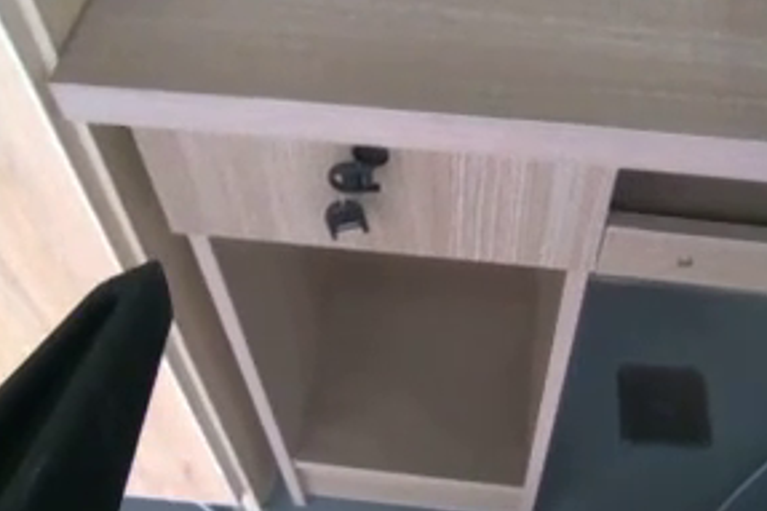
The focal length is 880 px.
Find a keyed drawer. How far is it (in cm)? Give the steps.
Pixel: (434, 204)
Edge pixels: (154, 179), (601, 219)
Apparent size = sqrt((601 - 154)^2 + (219 - 179)^2) = 449 px
Real size: about 28.2 cm
Depth = focal length * real size / apparent size = 880 * 28.2 / 449 = 55.3 cm
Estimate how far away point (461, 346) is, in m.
1.033
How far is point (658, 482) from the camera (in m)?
1.082
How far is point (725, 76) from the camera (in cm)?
48.3
